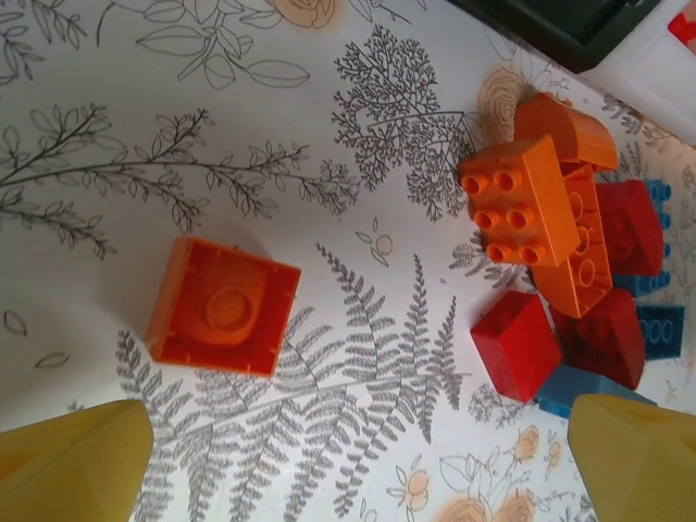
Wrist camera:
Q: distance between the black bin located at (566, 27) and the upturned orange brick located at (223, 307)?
6.2 inches.

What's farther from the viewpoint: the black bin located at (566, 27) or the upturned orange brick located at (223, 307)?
The black bin.

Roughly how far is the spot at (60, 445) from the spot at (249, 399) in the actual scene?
2.6 inches.

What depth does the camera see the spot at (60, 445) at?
2.8 inches.

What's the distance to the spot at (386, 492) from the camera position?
6.5 inches.

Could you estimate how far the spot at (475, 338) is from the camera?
7.3 inches.

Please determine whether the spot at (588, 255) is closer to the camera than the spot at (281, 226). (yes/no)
No.

